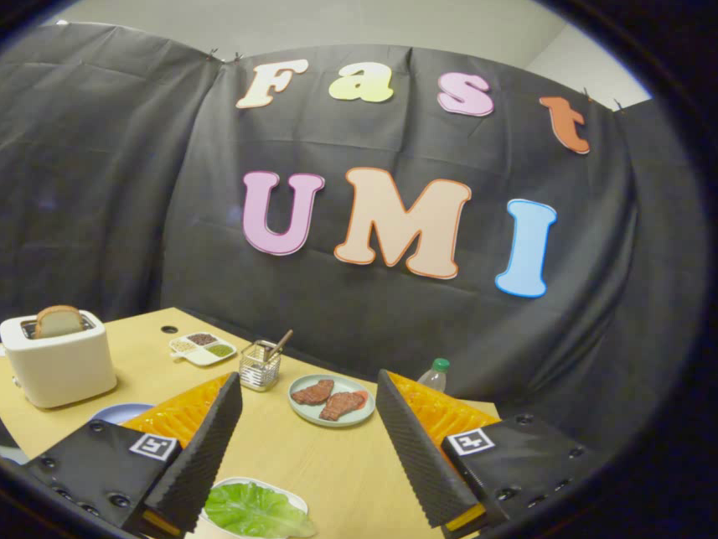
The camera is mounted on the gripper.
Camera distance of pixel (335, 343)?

It's about 81.2 cm away.

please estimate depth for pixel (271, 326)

It's about 85.5 cm away.

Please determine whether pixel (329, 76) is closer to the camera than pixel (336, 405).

Nope.

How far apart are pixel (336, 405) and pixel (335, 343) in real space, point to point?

Just about 28.2 cm.

